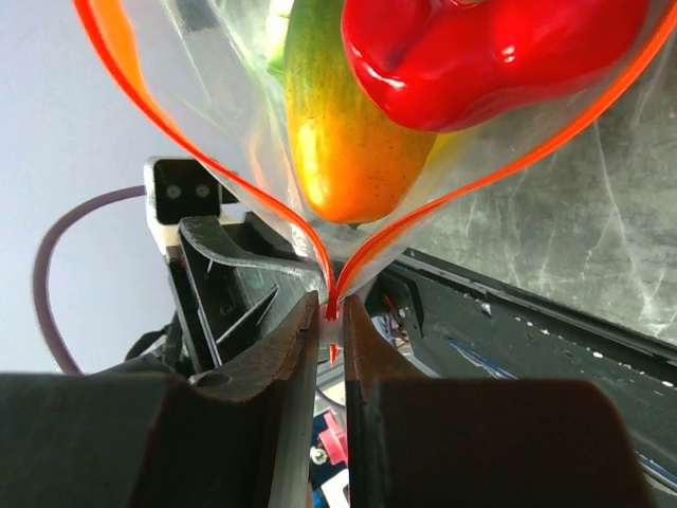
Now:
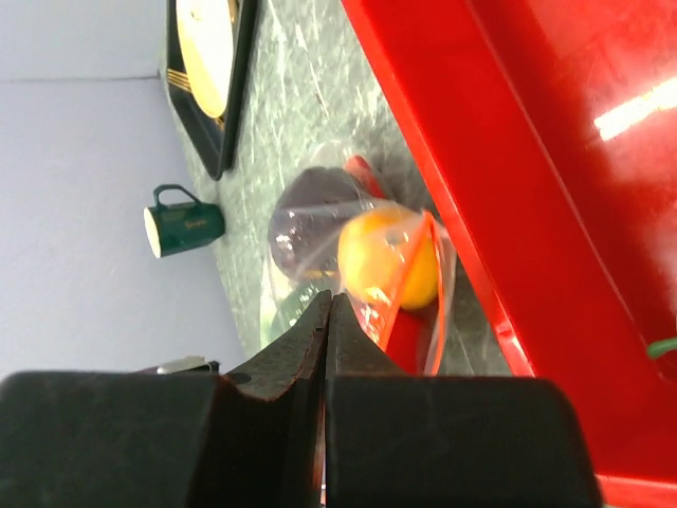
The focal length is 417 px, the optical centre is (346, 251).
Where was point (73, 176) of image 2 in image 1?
out of view
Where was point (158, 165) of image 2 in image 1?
out of view
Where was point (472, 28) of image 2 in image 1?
out of view
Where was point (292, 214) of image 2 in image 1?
out of view
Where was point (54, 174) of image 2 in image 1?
out of view
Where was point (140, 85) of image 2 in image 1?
out of view
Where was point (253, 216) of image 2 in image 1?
out of view
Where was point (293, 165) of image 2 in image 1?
out of view
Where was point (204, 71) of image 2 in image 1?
out of view
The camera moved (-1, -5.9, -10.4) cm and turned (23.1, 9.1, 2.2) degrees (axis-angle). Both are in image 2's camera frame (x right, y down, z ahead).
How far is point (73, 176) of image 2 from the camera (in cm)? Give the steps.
Match in image 1: out of view, so can't triangulate
Depth ≈ 75.2 cm
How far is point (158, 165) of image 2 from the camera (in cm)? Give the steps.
Match in image 1: out of view, so can't triangulate
Depth ≈ 82.8 cm
